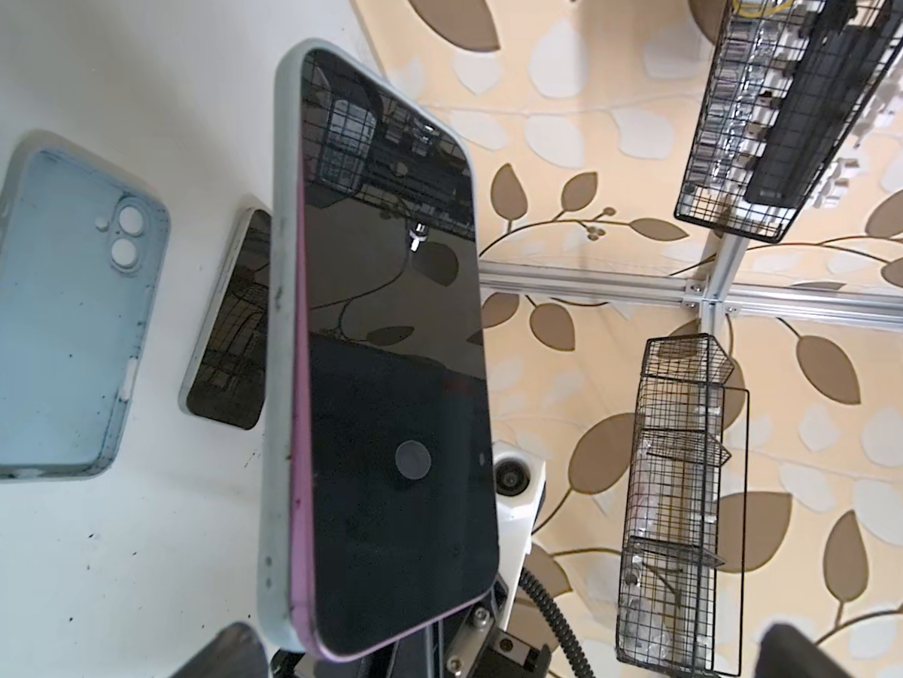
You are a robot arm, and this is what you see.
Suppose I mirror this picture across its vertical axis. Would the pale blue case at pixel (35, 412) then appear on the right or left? right
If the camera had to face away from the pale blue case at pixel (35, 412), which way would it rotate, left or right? right
